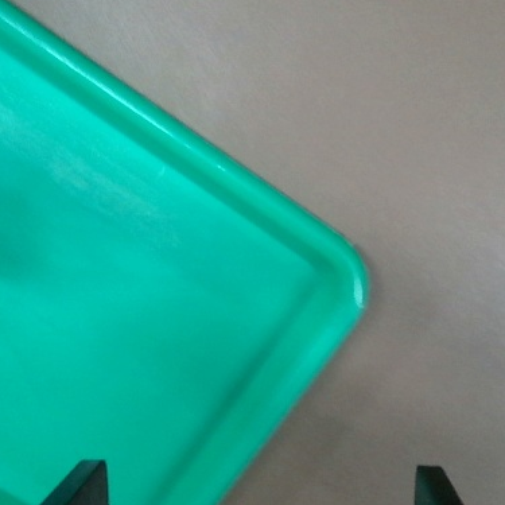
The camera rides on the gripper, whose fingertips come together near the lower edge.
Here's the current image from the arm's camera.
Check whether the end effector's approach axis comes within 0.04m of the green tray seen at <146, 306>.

No.

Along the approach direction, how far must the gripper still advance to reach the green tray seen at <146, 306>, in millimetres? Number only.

114

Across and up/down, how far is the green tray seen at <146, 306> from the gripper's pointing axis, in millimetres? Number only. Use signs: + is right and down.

-68, -48

